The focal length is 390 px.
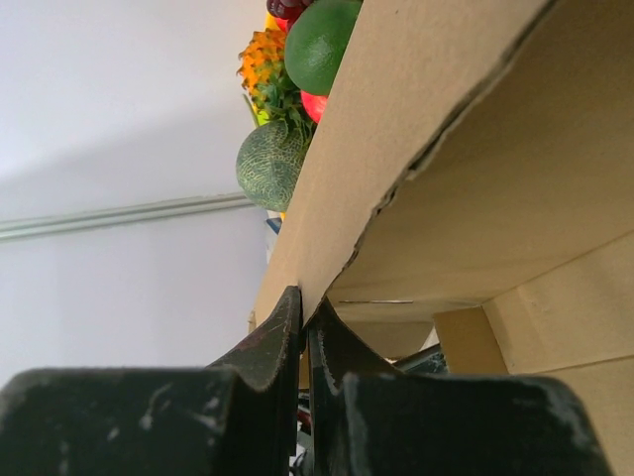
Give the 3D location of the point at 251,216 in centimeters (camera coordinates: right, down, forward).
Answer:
(-15.9, -6.0, 94.4)

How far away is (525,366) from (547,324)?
0.039 meters

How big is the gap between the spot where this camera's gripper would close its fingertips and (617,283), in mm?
178

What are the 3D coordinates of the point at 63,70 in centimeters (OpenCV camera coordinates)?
(-34.3, -23.1, 51.9)

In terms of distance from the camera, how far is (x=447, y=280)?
24.2 cm

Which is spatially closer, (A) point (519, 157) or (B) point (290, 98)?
(A) point (519, 157)

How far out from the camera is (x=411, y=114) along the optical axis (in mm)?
77

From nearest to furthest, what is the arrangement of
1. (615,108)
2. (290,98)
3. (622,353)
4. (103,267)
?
(615,108) → (622,353) → (290,98) → (103,267)

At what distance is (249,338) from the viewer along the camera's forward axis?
94 mm

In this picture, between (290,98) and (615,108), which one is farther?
(290,98)

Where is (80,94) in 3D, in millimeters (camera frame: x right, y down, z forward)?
(-344, -214, 560)

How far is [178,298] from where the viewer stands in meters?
0.818

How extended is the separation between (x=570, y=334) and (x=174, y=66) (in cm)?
58.0

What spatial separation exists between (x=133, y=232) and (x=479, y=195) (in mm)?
841

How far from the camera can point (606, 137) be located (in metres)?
0.131

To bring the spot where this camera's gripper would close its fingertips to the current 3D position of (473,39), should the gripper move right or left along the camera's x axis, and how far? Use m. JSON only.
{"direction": "right", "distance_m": 0.029}

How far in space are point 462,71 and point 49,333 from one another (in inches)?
34.50

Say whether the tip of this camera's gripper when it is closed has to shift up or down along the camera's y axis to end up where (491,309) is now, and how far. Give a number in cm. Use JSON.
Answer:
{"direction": "down", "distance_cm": 3.2}

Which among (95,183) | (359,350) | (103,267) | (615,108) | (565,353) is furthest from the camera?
(103,267)

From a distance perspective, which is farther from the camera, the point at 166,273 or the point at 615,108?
the point at 166,273

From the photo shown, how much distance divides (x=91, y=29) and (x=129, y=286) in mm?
495

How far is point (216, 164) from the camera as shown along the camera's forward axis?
80.4cm

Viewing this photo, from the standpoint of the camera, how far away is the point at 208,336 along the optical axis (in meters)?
0.800

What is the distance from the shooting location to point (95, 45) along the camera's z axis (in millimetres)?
500

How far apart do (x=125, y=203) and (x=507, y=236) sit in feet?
2.725

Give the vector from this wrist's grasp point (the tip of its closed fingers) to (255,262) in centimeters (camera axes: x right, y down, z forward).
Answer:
(-13.9, 2.8, 74.7)

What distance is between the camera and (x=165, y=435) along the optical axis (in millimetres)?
30
